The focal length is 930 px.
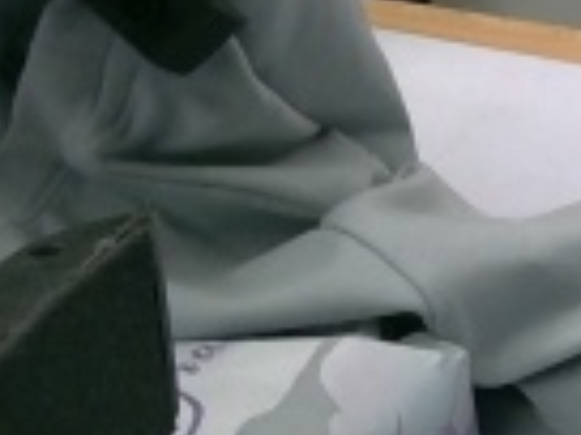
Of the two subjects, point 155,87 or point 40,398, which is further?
point 155,87

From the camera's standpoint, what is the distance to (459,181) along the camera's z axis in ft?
1.34

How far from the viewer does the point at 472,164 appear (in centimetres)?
42.0

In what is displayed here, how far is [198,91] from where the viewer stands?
0.840 ft

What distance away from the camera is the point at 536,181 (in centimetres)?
39.4

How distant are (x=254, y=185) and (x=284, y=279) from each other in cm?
2.7

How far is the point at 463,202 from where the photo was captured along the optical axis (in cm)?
27.5

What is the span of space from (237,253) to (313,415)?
0.07m

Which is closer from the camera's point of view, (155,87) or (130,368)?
(130,368)

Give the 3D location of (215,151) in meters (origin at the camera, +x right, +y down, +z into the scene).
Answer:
(-0.018, -0.018, 0.264)

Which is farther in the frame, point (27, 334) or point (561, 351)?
point (561, 351)

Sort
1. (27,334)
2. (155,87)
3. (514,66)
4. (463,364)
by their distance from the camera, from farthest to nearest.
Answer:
(514,66), (155,87), (463,364), (27,334)

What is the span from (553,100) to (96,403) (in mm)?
413

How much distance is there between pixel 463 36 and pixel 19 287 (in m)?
0.57

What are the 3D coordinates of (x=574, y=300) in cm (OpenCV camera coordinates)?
(7.7, 2.3, 24.6)

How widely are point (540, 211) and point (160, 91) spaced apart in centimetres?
18.0

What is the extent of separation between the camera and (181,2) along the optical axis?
233mm

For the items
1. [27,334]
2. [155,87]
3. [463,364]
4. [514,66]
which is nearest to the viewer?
[27,334]

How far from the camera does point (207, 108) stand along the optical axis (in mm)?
257

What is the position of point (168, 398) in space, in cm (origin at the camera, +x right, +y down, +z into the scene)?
(-1.1, 1.8, 9.7)

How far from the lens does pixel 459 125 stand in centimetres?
45.9

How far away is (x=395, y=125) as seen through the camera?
28.3 cm
